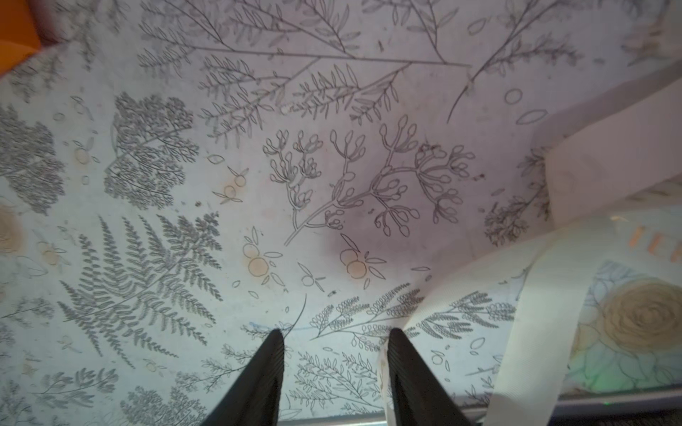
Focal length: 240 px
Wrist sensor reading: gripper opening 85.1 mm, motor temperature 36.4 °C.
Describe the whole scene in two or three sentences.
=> A pale surface printed with grey leafy sprigs, ferns and small orange-centred fruit or flower shapes fills most of the view. On the right, a pale, curling strip lies near a patterned item with a large round flower design, and a bit of something orange shows in the top left corner. Two dark gripper fingers reach in from the bottom edge.
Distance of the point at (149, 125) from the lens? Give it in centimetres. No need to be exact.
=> 13 centimeters
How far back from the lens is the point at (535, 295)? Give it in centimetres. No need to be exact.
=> 12 centimeters
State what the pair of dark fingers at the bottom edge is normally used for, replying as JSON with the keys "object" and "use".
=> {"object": "gripper fingers", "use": "grasping and holding objects"}
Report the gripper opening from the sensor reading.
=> 85.1 mm
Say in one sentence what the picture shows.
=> Two dark gripper fingers are held over a pale surface with a botanical print, with a curling pale strip to the right.
